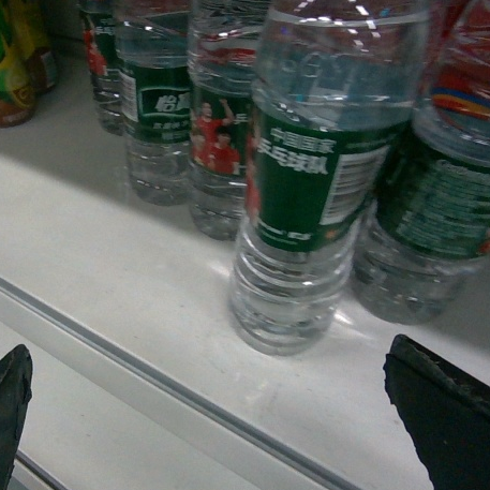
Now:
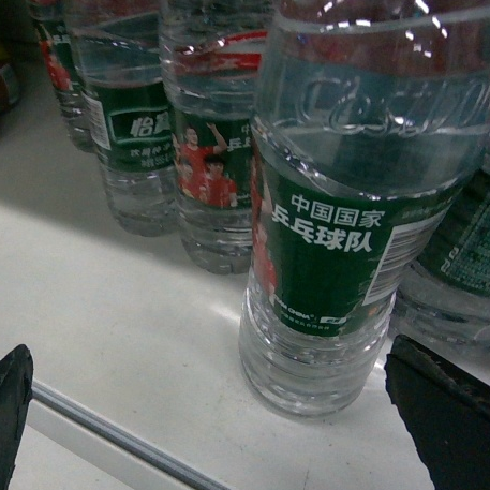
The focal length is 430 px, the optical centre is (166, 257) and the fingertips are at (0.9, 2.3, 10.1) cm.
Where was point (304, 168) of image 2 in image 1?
[281, 107]
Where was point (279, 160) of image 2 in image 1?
[266, 103]
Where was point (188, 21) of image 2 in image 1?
[211, 20]
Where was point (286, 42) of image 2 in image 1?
[275, 27]
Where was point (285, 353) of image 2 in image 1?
[263, 274]
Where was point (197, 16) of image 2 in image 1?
[219, 17]
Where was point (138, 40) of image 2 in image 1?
[172, 29]
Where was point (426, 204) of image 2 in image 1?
[365, 139]
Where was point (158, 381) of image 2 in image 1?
[157, 316]
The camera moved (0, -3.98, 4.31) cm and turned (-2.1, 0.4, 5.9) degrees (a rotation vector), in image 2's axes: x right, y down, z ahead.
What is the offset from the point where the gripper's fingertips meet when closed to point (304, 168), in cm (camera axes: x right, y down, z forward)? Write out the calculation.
Same point in image 1: (281, 107)
Lens distortion: small
Corrected for the turn = (281, 107) rotated by (2.1, -0.4, -5.9) degrees = (262, 78)
Parallax in y = 78 - 168 = -90 px
Pixels from centre = 78 - 257 = -179 px
Depth = (focal length · move down - pixels from centre · move ahead) / parallax = (430 · (-3.98) - (-179) · 4.31) / (-90) = (-1711.4 - (-771.49)) / (-90) = -939.91 / (-90) = 10.4 cm
Right of the camera = (x - centre x) · depth / focal length = (304 - 166) · 10.4 / 430 = 3.3 cm
Down from the camera = (y - centre y) · depth / focal length = (168 - 257) · 10.4 / 430 = -2.2 cm
Offset = (right, down, depth) - fingertips = (3.3, -2.2, 10.4) - (0.9, 2.3, 10.1) = (2.4, -4.5, 0.3) cm
If I closed now, would that point be between the fingertips? no
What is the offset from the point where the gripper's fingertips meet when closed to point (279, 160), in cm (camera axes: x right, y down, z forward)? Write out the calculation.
Same point in image 1: (266, 103)
Lens distortion: small
Corrected for the turn = (266, 103) rotated by (2.1, -0.4, -5.9) degrees = (247, 76)
Parallax in y = 76 - 160 = -84 px
Pixels from centre = 76 - 257 = -181 px
Depth = (focal length · move down - pixels from centre · move ahead) / parallax = (430 · (-3.98) - (-181) · 4.31) / (-84) = (-1711.4 - (-780.11)) / (-84) = -931.29 / (-84) = 11.1 cm
Right of the camera = (x - centre x) · depth / focal length = (279 - 166) · 11.1 / 430 = 2.9 cm
Down from the camera = (y - centre y) · depth / focal length = (160 - 257) · 11.1 / 430 = -2.5 cm
Offset = (right, down, depth) - fingertips = (2.9, -2.5, 11.1) - (0.9, 2.3, 10.1) = (2.0, -4.8, 1.0) cm
If I closed now, would that point be between the fingertips? no
